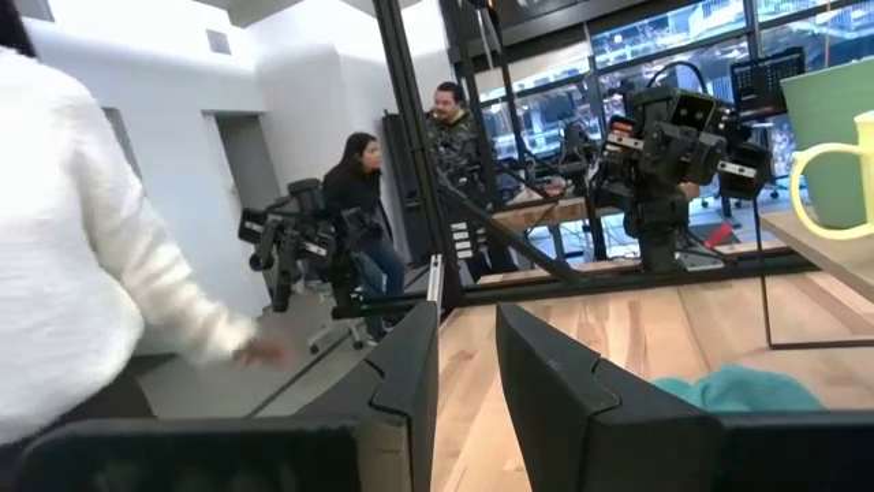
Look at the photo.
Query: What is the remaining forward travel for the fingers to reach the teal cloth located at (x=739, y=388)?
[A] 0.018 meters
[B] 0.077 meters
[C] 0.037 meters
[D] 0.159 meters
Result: D
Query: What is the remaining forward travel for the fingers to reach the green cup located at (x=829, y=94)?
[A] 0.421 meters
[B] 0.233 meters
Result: B
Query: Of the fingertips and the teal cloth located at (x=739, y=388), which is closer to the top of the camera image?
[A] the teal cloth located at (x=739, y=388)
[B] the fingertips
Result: B
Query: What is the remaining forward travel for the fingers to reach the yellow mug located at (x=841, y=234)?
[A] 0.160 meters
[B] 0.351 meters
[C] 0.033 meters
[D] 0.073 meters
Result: A
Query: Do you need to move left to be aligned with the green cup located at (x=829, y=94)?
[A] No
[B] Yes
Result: A
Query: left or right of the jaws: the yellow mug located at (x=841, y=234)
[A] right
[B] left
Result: A
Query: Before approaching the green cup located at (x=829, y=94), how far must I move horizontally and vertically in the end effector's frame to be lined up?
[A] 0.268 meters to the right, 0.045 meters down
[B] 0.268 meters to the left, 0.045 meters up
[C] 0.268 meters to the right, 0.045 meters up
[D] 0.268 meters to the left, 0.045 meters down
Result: C
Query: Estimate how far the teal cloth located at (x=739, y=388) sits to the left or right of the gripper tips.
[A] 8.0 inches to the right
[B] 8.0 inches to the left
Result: A
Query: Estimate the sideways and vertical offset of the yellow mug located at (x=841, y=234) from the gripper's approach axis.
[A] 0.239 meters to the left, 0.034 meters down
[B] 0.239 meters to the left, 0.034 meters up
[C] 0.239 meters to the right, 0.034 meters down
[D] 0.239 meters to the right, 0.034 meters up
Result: C
